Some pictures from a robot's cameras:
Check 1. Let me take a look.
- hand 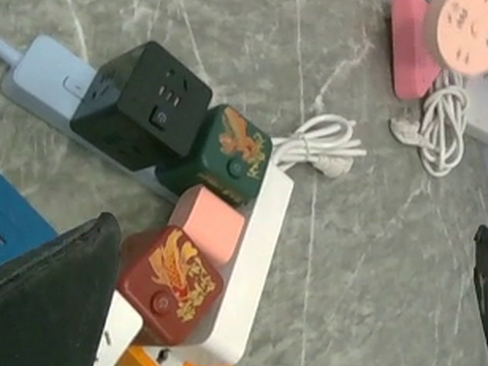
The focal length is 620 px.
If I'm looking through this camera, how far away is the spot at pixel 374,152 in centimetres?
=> 70.5 centimeters.
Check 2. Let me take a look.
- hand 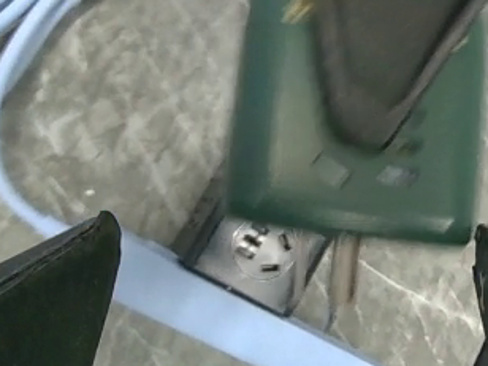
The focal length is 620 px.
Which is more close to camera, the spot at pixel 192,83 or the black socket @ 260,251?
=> The black socket @ 260,251.
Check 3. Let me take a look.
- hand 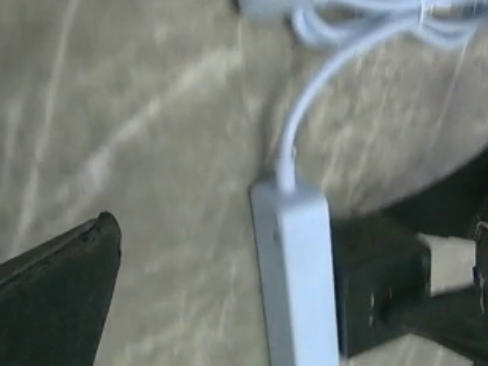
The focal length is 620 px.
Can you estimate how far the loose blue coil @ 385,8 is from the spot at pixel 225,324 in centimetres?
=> 20.1 centimeters.
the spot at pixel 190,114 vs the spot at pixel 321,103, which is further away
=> The spot at pixel 321,103.
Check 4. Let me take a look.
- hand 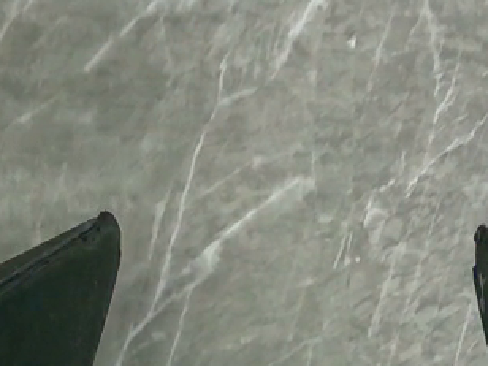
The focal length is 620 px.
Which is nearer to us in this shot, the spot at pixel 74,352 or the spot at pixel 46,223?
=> The spot at pixel 74,352.
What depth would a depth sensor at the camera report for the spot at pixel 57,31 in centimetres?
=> 33.9 centimeters.
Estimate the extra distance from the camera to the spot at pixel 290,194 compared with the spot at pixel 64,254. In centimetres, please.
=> 29.4 centimeters.
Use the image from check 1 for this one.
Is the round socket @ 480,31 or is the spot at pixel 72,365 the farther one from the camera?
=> The round socket @ 480,31.
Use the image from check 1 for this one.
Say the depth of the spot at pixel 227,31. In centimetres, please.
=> 58.2 centimeters.
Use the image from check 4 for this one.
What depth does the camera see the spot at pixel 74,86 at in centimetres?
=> 34.4 centimeters.
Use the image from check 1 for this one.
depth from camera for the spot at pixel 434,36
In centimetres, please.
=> 64.8 centimeters.
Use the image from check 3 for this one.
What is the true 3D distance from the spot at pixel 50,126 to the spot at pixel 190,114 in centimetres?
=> 6.9 centimeters.
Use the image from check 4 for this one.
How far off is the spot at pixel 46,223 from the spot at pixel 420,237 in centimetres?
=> 28.5 centimeters.
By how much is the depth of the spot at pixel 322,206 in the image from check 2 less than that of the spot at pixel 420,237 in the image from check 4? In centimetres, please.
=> 35.9 centimeters.
